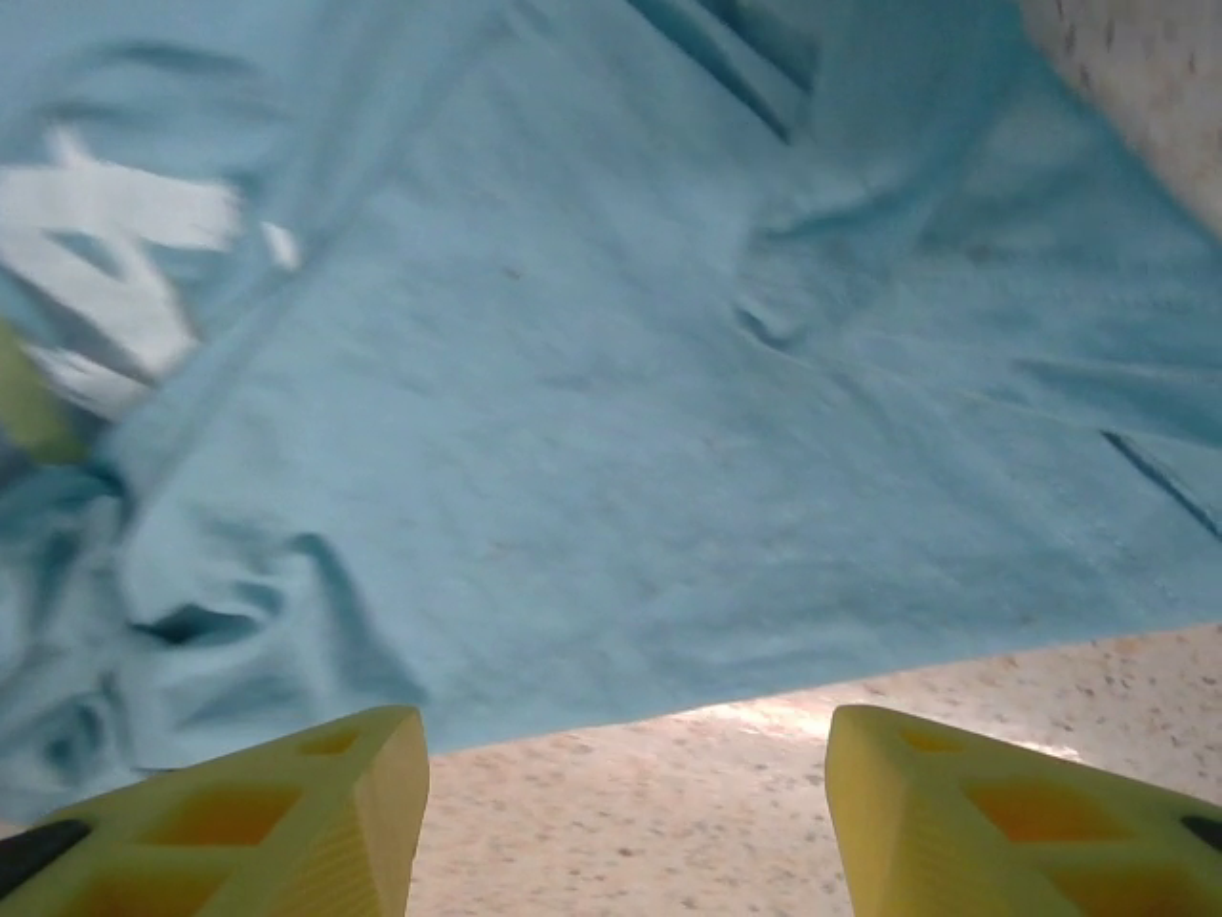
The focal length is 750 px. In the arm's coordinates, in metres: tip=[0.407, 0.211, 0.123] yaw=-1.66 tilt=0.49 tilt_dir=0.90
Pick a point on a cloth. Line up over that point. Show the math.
Cloth: at (621, 362)
Going straight down, the gripper lands at: (793, 526)
Error right in the image ≈ -0.046 m
Error up in the image ≈ 0.040 m
Image right, in the arm's axes = (cos(yaw), sin(yaw)) = (cos(-1.66), sin(-1.66)) = (-0.089, -0.996)
Image up, in the arm's axes = (-sin(yaw), cos(yaw)) = (0.996, -0.089)
Move = error right × image right + error up × image up = -0.046 × (-0.089, -0.996) + 0.040 × (0.996, -0.089) = (0.044, 0.042) m
Target = tip + move = (0.407, 0.211) + (0.044, 0.042) = (0.451, 0.253) m
Distance to move = √(0.044² + 0.042²) = 0.061 m
Lined up before the move (within 0.02 m)? 0.061 ≥ 0.02, so no
